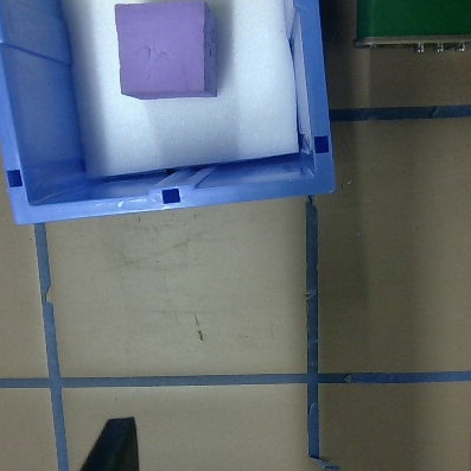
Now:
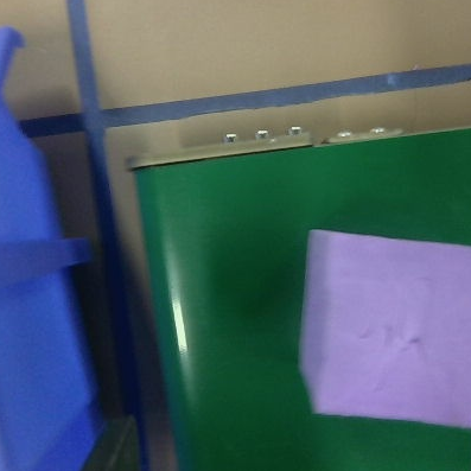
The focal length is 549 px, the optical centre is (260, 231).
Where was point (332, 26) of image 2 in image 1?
out of view
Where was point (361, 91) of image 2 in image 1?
out of view
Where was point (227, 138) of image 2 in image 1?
out of view
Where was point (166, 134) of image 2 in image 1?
out of view
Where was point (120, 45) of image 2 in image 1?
out of view
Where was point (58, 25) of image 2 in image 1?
out of view
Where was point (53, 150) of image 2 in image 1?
out of view
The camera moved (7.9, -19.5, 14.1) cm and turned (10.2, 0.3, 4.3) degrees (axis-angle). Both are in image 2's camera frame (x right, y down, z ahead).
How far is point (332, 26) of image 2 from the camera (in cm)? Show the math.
In image 1: out of view, so can't triangulate
Depth ≈ 30.9 cm
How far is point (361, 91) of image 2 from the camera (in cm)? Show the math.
In image 1: out of view, so can't triangulate
Depth ≈ 31.2 cm
